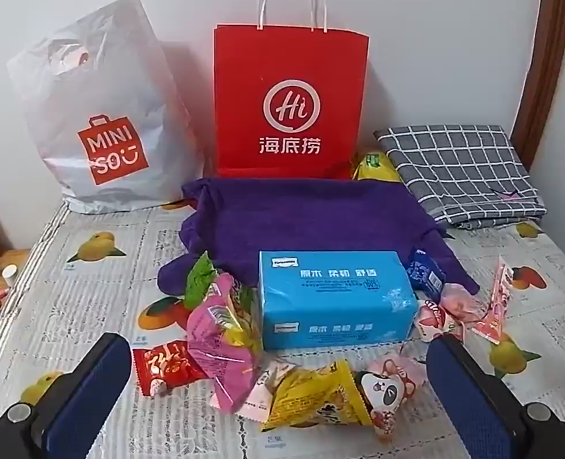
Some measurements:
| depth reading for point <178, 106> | 0.49 meters |
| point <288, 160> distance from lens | 0.56 meters |
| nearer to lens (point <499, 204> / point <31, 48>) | Point <31, 48> |
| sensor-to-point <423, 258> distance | 0.40 meters |
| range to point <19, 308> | 0.34 meters |
